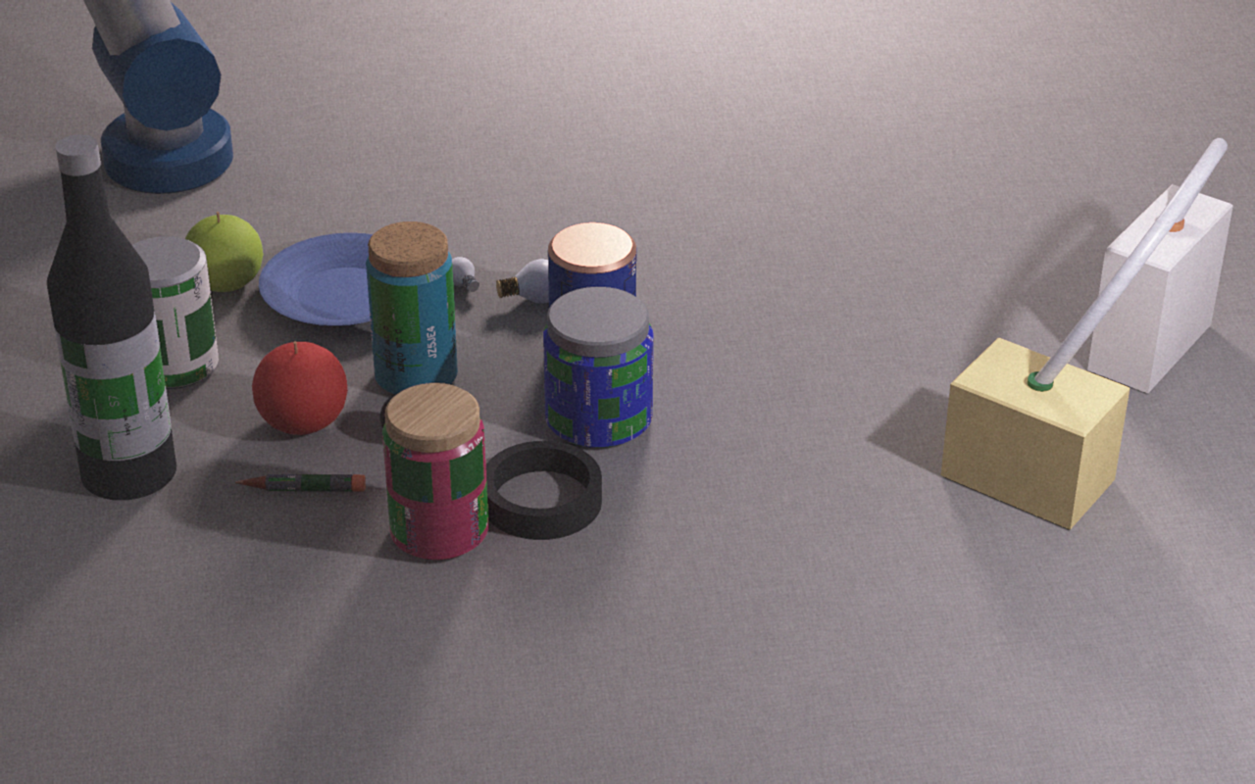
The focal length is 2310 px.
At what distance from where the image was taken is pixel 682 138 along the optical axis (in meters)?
2.278

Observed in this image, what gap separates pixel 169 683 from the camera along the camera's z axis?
1655 millimetres

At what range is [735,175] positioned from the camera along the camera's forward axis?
87.43 inches

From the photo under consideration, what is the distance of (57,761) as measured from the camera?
5.223 ft

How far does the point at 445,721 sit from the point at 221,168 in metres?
0.781

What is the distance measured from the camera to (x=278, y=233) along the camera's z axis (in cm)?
213.6

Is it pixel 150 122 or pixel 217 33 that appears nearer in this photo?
pixel 150 122

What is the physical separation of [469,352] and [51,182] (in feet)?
1.638

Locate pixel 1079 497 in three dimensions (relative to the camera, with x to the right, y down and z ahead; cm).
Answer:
(34.9, 8.1, 178.3)

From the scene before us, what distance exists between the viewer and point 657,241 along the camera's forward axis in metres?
2.127

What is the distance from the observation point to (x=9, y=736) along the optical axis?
1612mm

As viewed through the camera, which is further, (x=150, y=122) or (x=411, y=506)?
(x=150, y=122)

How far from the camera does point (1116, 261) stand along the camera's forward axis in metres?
1.889

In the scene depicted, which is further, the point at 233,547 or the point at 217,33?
the point at 217,33

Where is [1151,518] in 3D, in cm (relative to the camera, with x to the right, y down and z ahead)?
(41.0, 9.9, 180.6)

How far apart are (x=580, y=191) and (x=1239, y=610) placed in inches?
30.56

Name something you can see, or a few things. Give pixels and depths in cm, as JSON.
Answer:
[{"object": "bulb", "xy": [527, 283], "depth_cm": 202.1}, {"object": "marker", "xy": [308, 482], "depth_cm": 182.2}]

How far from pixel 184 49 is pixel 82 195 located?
1.552ft
